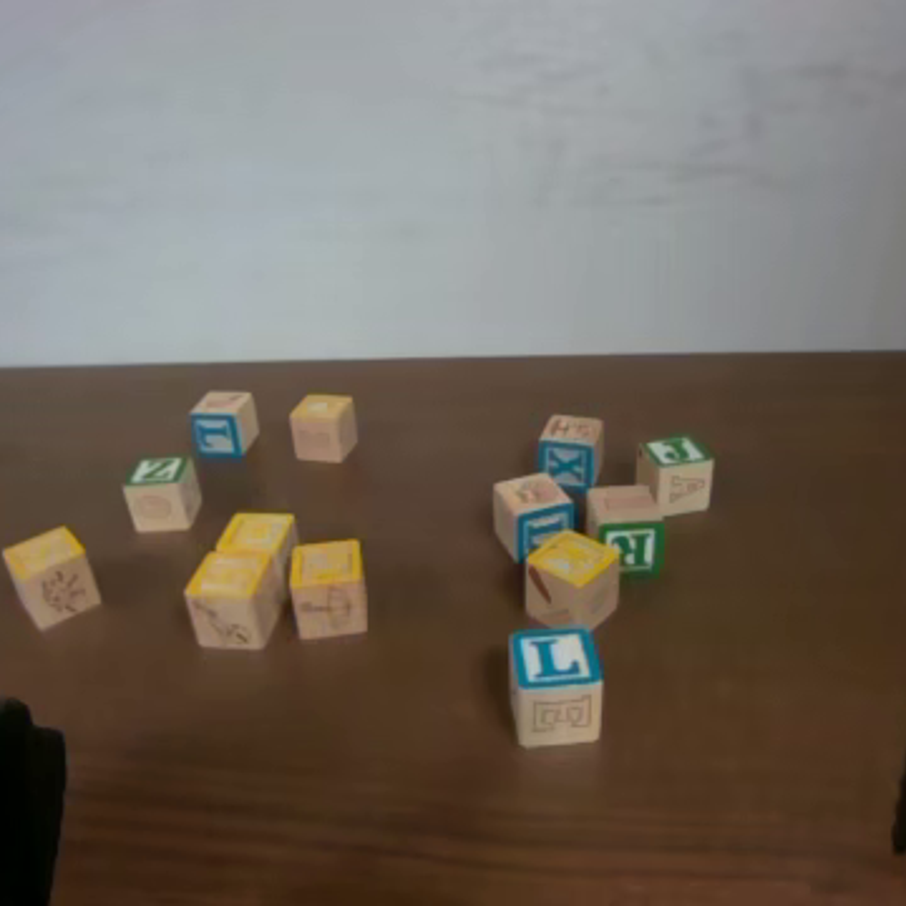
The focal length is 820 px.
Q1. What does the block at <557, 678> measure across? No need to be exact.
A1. 32 mm

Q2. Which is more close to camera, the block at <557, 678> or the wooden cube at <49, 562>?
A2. the block

